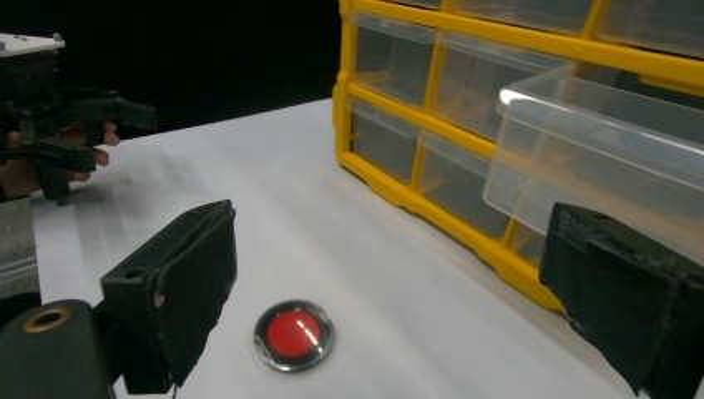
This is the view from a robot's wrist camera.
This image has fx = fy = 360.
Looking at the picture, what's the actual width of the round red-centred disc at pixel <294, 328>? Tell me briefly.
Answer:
4.0 centimeters wide.
